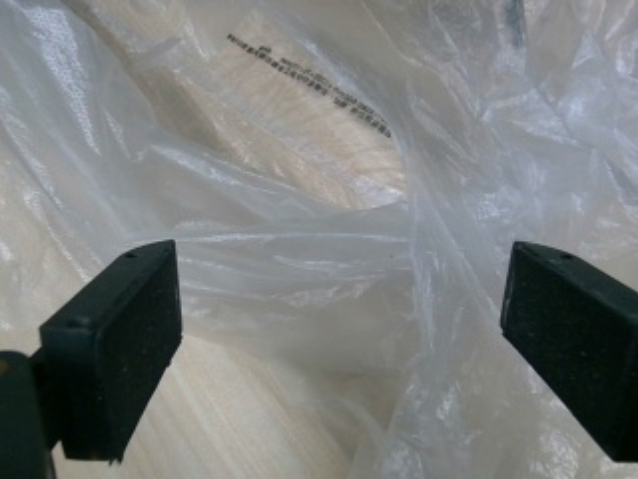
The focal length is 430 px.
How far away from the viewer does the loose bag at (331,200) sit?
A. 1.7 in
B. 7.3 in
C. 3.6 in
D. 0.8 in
B
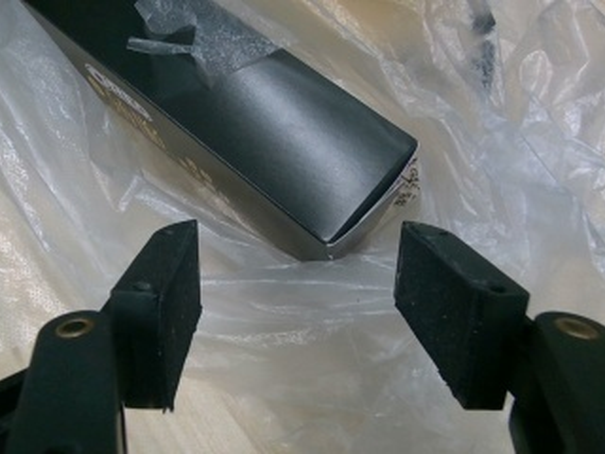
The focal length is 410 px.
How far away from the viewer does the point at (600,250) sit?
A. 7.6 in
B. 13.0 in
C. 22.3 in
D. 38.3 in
A
